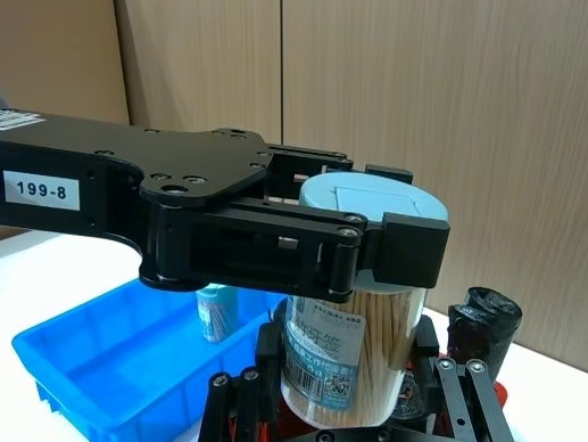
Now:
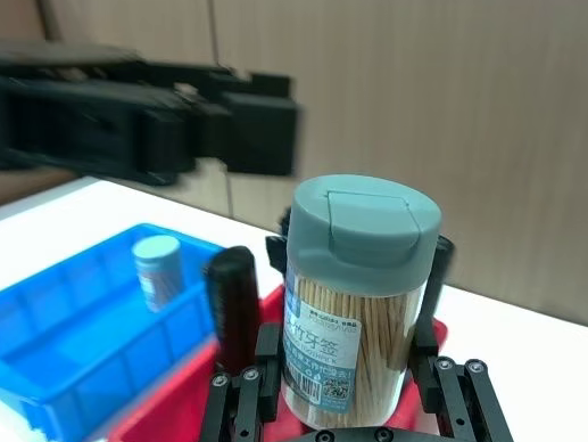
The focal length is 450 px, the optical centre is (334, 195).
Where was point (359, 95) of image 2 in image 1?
[421, 141]
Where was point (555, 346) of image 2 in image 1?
out of view
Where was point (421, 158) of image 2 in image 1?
[480, 208]
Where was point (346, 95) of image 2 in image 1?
[407, 140]
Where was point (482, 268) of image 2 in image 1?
[538, 323]
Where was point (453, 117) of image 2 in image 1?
[516, 170]
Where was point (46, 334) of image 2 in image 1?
[108, 355]
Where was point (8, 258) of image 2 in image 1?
[75, 273]
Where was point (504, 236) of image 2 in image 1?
[563, 293]
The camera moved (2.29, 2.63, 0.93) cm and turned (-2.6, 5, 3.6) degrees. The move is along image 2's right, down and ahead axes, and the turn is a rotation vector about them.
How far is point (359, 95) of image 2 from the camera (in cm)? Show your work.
Match in image 1: (421, 141)
Lens distortion: small
Without the rotation = (421, 141) rotated by (2.6, -5, -3.6) degrees = (377, 117)
Shift in y = 117 − 95 = 22 px
Pixels from centre = 117 − 195 = -78 px
Depth = (focal length × move down − pixels from centre × move ahead) / shift = (450 × 2.63 − (-78) × 0.93) / 22 = (1183.5 − (-72.54)) / 22 = 1256.04 / 22 = 57.1 cm
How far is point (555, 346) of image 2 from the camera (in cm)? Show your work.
Match in image 1: out of view, so can't triangulate
Depth ≈ 49.3 cm
